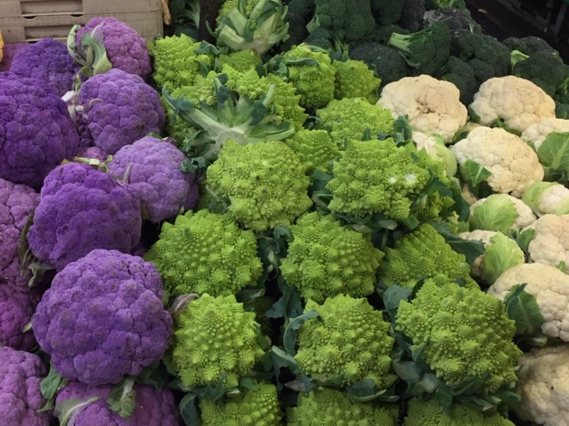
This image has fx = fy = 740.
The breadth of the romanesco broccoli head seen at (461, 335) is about 15.5 cm.
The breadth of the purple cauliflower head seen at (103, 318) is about 15.4 cm.
